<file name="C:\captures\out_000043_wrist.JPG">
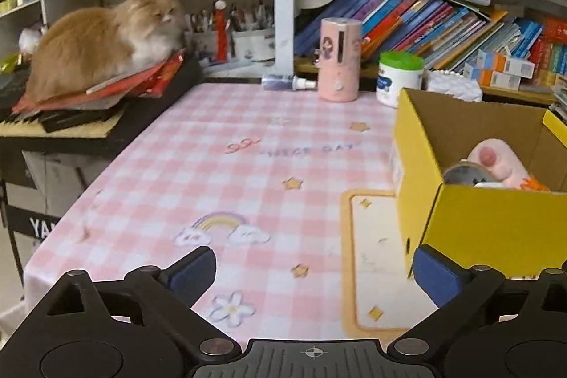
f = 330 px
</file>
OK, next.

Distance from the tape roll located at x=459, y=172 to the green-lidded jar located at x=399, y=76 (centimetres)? 32.7 cm
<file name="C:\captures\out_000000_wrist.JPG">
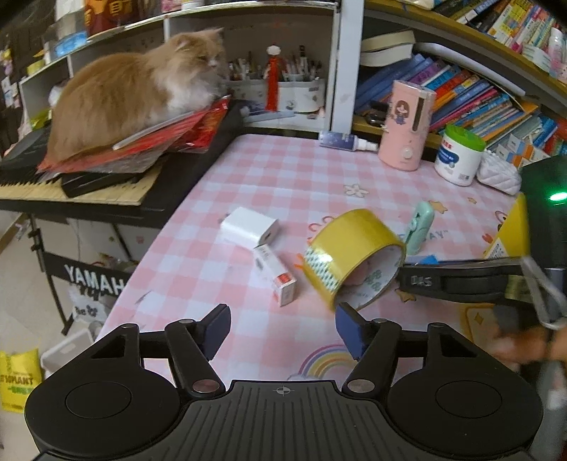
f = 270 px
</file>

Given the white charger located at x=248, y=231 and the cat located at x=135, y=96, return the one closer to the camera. The white charger
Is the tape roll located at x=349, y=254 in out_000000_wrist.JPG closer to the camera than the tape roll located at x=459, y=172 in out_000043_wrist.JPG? Yes
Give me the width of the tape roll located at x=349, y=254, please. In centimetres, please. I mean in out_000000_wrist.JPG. 7.7 cm
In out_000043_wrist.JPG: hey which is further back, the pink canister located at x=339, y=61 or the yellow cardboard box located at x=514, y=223 The pink canister
